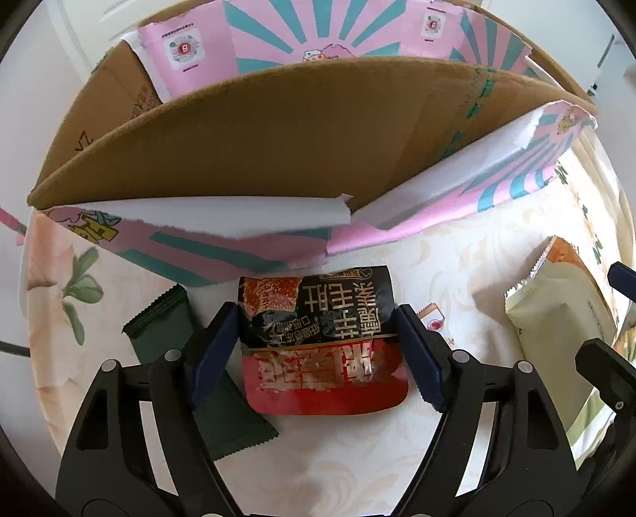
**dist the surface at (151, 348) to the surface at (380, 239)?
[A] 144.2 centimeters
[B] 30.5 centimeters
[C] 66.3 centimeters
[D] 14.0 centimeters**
D

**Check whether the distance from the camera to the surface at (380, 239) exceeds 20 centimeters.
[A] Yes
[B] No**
B

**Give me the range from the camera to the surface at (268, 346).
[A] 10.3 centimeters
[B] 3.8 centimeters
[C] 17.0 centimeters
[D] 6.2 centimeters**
A

